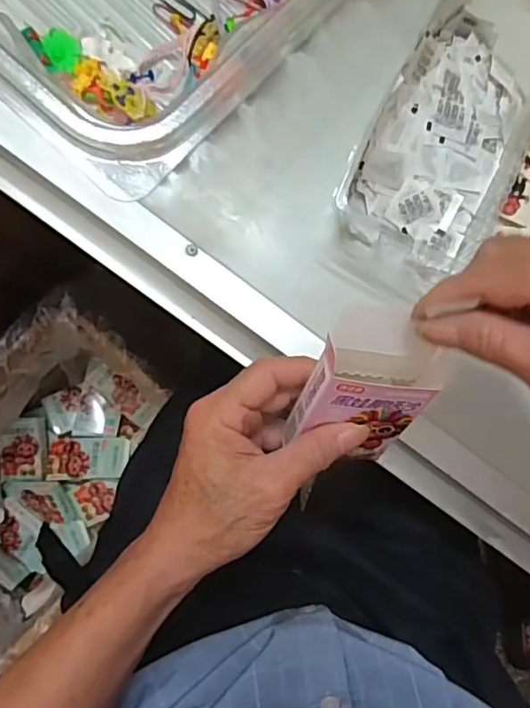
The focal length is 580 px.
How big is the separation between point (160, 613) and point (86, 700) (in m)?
0.055

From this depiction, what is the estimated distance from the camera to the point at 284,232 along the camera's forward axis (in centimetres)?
41.5

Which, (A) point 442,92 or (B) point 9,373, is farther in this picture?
(B) point 9,373

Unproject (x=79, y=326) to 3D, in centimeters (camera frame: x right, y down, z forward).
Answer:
(-23.8, -3.5, 79.7)

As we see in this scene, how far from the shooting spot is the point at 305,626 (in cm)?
36.7

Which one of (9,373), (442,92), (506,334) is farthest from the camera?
(9,373)

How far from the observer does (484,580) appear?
1.695 ft

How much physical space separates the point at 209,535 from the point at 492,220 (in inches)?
11.73

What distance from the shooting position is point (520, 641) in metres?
1.115

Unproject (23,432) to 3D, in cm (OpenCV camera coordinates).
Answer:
(-37.2, 12.5, 95.8)

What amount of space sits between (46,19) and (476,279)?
1.116ft

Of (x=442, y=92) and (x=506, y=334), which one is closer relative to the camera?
(x=506, y=334)

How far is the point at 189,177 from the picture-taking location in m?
0.413

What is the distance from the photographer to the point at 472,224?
41.4 cm

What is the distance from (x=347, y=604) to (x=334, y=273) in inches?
10.79

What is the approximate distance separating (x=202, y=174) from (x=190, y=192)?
0.017 meters

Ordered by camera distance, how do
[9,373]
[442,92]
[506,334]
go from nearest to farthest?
[506,334] → [442,92] → [9,373]

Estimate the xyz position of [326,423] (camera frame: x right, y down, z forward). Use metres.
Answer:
(0.037, 0.041, 0.333)

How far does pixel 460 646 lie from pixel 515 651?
2.731 feet

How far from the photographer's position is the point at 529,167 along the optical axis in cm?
42.3

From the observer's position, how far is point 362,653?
13.69 inches

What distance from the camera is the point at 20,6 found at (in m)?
0.409
